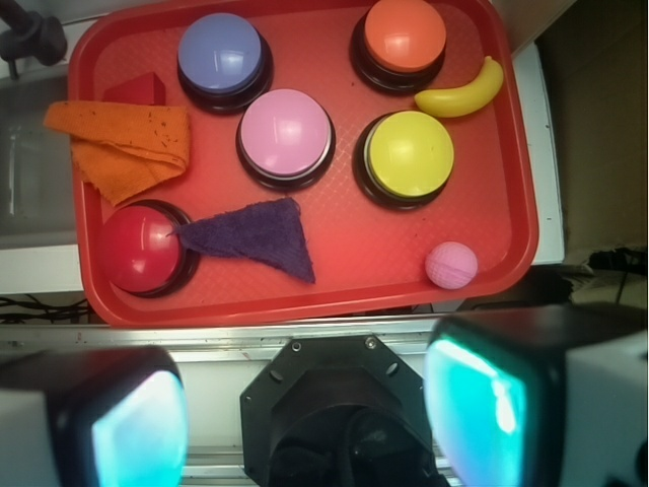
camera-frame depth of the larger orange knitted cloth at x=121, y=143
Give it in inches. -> roughly 10.4 inches
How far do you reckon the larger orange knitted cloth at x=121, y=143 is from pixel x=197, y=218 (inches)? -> roughly 3.4 inches
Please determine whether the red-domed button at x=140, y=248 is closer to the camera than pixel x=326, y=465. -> no
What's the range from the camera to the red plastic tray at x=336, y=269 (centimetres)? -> roughly 30.1 centimetres
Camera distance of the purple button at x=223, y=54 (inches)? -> roughly 10.6 inches
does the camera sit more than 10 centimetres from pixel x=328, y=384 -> yes
